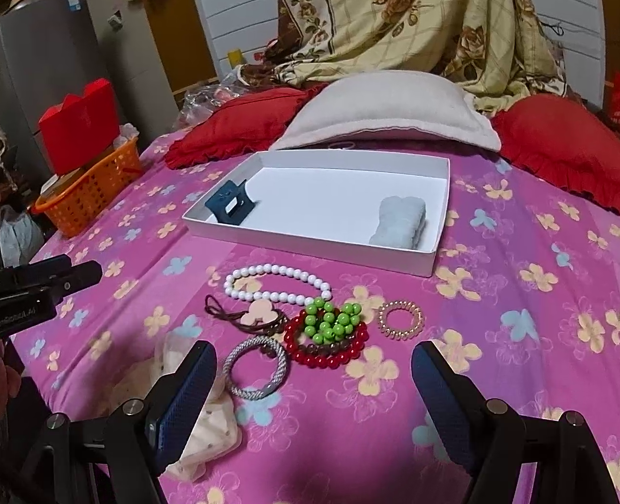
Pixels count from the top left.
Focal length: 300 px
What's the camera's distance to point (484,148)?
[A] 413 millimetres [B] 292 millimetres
[A]

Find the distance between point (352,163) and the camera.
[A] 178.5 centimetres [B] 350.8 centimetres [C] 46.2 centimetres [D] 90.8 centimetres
[C]

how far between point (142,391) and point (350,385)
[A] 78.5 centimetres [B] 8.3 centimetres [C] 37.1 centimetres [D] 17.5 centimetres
[D]

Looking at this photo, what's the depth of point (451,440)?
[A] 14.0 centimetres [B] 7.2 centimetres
[B]

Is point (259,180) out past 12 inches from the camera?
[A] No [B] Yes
[B]

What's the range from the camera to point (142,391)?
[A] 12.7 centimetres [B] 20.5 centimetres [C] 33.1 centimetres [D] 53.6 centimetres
[B]

